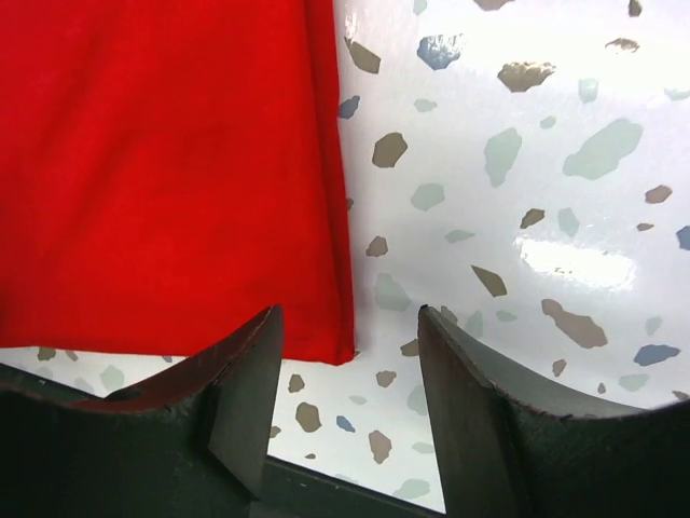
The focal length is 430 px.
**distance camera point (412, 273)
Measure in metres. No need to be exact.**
The camera is 0.19 m from point (412, 273).

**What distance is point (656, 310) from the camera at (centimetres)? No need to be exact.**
The depth is 17 cm.

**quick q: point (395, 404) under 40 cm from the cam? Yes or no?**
Yes.

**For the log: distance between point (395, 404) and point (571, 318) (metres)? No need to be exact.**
~0.09 m

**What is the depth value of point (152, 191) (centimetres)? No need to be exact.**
About 20 cm from the camera.

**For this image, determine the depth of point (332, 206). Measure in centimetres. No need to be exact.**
I'd say 18 cm.

